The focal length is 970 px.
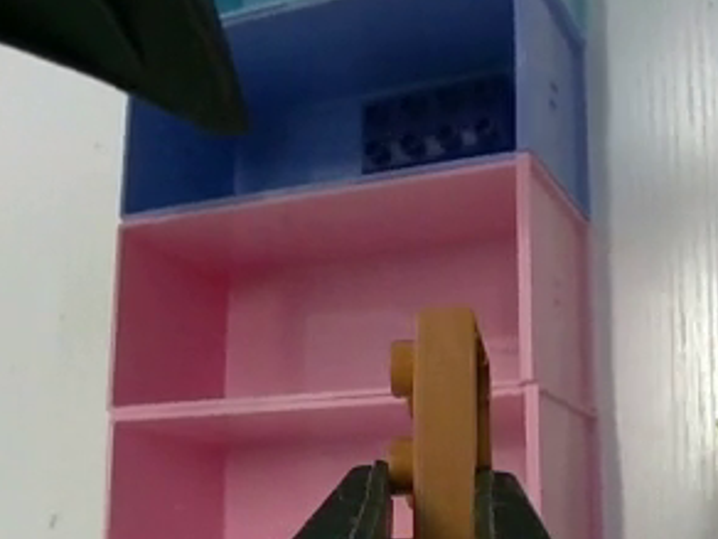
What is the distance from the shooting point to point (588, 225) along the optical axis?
0.365 m

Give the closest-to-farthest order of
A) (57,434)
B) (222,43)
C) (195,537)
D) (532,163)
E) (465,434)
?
(465,434) < (222,43) < (532,163) < (195,537) < (57,434)

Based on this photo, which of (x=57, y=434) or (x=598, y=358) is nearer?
(x=598, y=358)

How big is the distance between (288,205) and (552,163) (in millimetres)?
94

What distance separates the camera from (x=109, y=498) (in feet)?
1.164

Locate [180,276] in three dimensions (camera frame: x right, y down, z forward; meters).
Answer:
(-0.072, 0.004, 0.409)

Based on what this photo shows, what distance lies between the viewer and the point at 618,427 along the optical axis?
340 mm

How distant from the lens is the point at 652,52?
0.372 metres

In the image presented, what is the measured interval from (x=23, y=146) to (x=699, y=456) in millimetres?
378

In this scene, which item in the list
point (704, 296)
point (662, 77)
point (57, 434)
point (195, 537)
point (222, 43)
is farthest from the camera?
point (57, 434)

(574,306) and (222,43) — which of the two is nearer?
(222,43)

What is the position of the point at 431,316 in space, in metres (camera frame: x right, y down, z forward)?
(0.012, 0.008, 0.152)

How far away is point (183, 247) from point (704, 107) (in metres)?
0.211

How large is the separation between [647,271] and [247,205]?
5.83 inches

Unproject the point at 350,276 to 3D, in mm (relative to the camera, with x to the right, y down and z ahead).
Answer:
(-3, 4, 406)

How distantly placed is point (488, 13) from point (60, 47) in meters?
0.159

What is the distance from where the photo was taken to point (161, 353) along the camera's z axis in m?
0.392

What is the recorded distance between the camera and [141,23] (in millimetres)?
264

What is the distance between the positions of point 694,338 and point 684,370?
12 millimetres

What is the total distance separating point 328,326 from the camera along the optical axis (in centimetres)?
40.7

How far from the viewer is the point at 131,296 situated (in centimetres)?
38.2

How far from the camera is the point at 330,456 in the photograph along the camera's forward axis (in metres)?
0.391

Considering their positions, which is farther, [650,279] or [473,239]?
[473,239]
